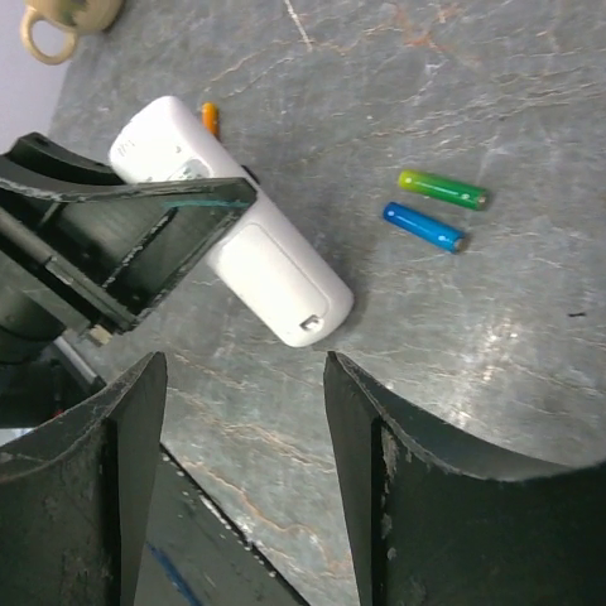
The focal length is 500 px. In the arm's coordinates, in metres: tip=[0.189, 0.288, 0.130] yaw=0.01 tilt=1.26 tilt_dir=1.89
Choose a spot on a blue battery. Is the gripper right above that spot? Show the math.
Blue battery: at (438, 234)
Where the gripper would land: (417, 385)
Gap right in the picture ≈ 0.023 m
Gap up in the picture ≈ 0.067 m
Picture right, in the arm's axes = (cos(yaw), sin(yaw)) = (cos(0.01), sin(0.01)) = (1.000, 0.010)
Picture up, in the arm's axes = (-sin(yaw), cos(yaw)) = (-0.010, 1.000)
Move = gap right × picture right + gap up × picture up = 0.023 × (1.000, 0.010) + 0.067 × (-0.010, 1.000) = (0.022, 0.067) m
Target = tip + move = (0.189, 0.288) + (0.022, 0.067) = (0.211, 0.355) m
Distance to move = √(0.022² + 0.067²) = 0.071 m
Lined up (within 0.02 m)? 0.071 ≥ 0.02, so no
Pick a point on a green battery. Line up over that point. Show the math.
Green battery: at (424, 183)
Where the gripper would land: (417, 385)
Gap right in the picture ≈ 0.019 m
Gap up in the picture ≈ 0.094 m
Picture right, in the arm's axes = (cos(yaw), sin(yaw)) = (cos(0.01), sin(0.01)) = (1.000, 0.010)
Picture up, in the arm's axes = (-sin(yaw), cos(yaw)) = (-0.010, 1.000)
Move = gap right × picture right + gap up × picture up = 0.019 × (1.000, 0.010) + 0.094 × (-0.010, 1.000) = (0.018, 0.094) m
Target = tip + move = (0.189, 0.288) + (0.018, 0.094) = (0.207, 0.382) m
Distance to move = √(0.018² + 0.094²) = 0.096 m
Lined up already (within 0.02 m)? 0.096 ≥ 0.02, so no
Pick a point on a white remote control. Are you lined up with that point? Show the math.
White remote control: at (268, 264)
Where the gripper would land: (417, 385)
Gap right in the picture ≈ -0.044 m
Gap up in the picture ≈ 0.058 m
Picture right, in the arm's axes = (cos(yaw), sin(yaw)) = (cos(0.01), sin(0.01)) = (1.000, 0.010)
Picture up, in the arm's axes = (-sin(yaw), cos(yaw)) = (-0.010, 1.000)
Move = gap right × picture right + gap up × picture up = -0.044 × (1.000, 0.010) + 0.058 × (-0.010, 1.000) = (-0.045, 0.058) m
Target = tip + move = (0.189, 0.288) + (-0.045, 0.058) = (0.144, 0.346) m
Distance to move = √((-0.045)² + 0.058²) = 0.073 m
Lined up (within 0.02 m)? 0.073 ≥ 0.02, so no
